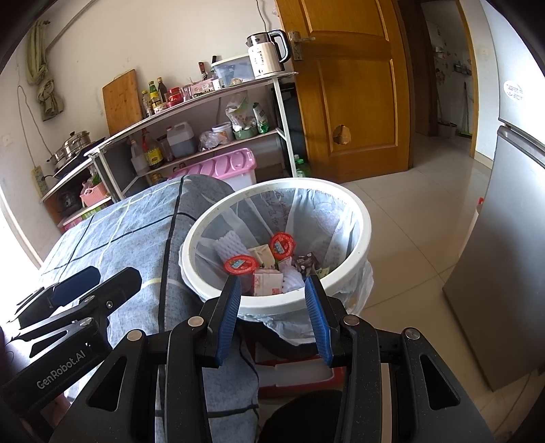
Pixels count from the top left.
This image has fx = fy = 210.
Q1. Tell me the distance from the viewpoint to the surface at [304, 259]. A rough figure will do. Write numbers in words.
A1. thirty-five centimetres

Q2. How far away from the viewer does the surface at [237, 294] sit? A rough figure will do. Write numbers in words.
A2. eleven centimetres

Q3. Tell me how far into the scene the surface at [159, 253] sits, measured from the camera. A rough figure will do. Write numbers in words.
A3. twenty-six centimetres

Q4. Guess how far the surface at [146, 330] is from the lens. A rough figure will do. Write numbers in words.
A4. seventeen centimetres

